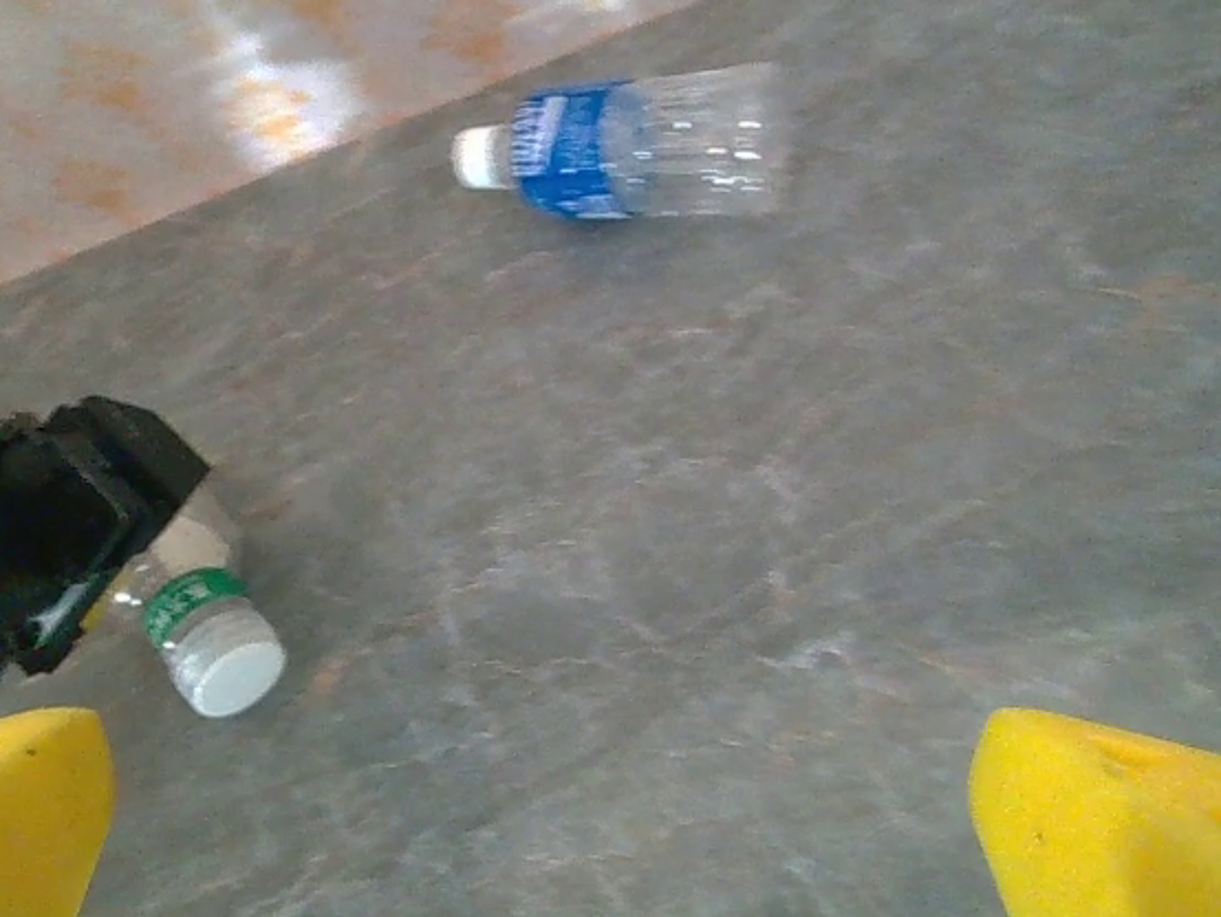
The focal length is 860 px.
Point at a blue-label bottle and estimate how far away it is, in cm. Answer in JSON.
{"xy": [631, 142], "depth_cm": 38.3}
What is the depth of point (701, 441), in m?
0.359
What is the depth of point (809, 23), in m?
0.447
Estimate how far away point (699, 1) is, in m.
0.488
